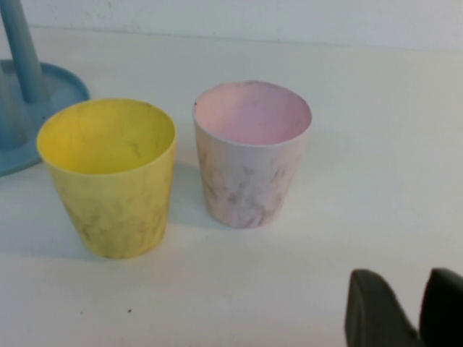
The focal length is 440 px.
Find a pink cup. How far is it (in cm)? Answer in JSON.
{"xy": [251, 152], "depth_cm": 25.2}
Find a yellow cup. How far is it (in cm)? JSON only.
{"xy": [109, 178], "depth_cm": 22.5}
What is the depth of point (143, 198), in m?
0.247
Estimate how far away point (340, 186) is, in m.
0.354
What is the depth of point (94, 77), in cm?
46.3
